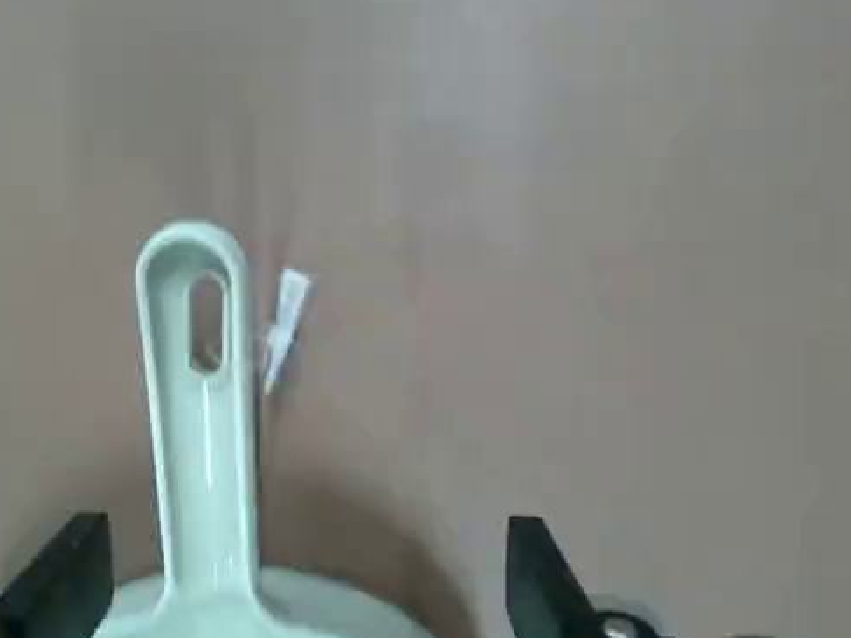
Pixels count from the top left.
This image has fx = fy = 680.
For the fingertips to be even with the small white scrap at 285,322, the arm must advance one hundred thirty-one millimetres.
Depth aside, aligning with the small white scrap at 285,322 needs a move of twenty millimetres to the left and twenty-eight millimetres up.
